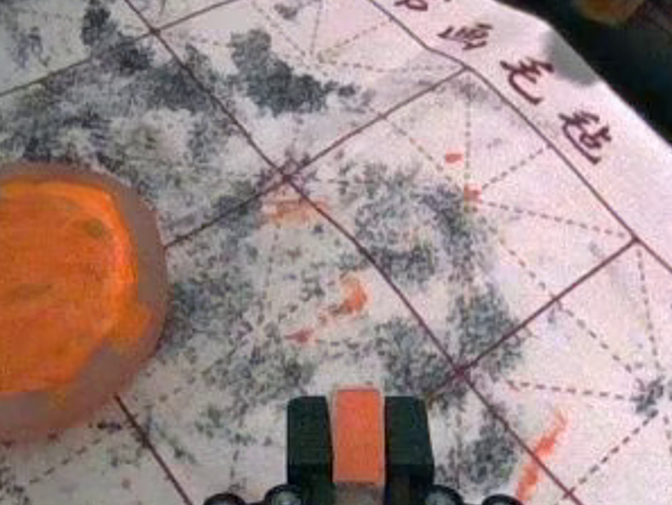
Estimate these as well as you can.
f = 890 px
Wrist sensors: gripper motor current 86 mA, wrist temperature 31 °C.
Depth reading at the orange block at (360,433)?
=> 16.4 cm
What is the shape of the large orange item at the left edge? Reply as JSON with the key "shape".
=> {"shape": "round"}
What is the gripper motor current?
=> The gripper motor current is 86 mA.
The orange block at (360,433) and point (46,234): distance?
=> 17.9 cm
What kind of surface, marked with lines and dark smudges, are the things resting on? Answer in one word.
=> Cloth
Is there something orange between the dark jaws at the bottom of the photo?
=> Yes, there is.
